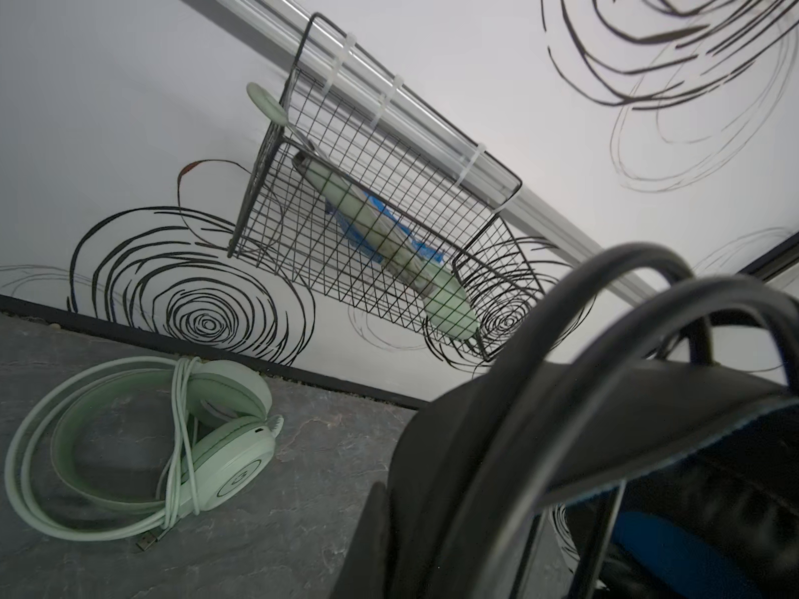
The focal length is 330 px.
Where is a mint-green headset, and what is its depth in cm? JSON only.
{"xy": [219, 392], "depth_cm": 38.4}
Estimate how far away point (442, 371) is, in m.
0.685
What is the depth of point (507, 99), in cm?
35.9
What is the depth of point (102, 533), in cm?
31.2
